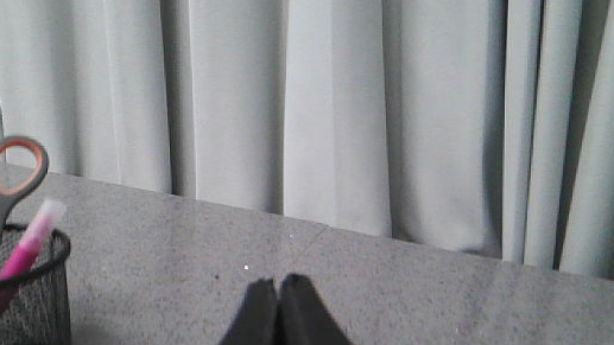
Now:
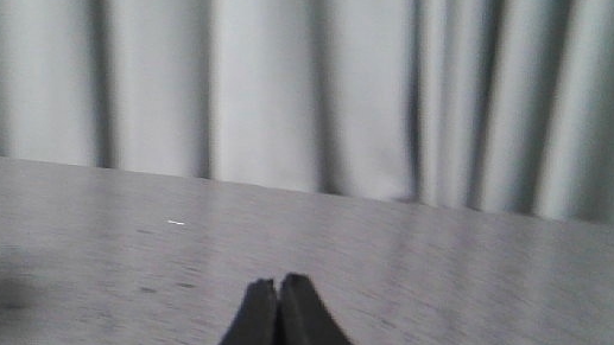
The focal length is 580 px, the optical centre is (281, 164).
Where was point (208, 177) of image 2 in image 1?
[276, 211]
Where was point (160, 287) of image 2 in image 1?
out of view
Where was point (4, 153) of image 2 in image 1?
[78, 173]
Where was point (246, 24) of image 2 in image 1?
[325, 64]
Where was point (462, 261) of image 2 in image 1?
[546, 336]
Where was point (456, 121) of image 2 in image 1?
[541, 175]
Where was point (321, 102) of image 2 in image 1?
[396, 145]
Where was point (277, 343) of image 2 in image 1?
on the gripper
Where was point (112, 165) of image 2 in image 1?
[181, 192]
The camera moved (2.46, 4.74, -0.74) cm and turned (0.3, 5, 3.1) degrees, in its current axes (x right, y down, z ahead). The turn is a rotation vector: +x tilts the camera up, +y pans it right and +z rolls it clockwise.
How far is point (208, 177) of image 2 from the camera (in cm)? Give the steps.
In image 1: (276, 211)
Lens distortion: small
Corrected for the turn = (276, 211) rotated by (-0.3, -5, -3.1) degrees = (228, 216)
Parallax in y = 216 - 177 = 39 px
Pixels from centre = 216 - 164 = 52 px
Depth = (focal length × move down - pixels from centre × move ahead) / parallax = (580 × 4.74 - 52 × (-0.74)) / 39 = (2749.2 - (-38.48)) / 39 = 2787.68 / 39 = 71.5 cm
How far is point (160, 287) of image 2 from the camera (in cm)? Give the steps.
In image 1: out of view, so can't triangulate
Estimated depth ≈ 43.3 cm
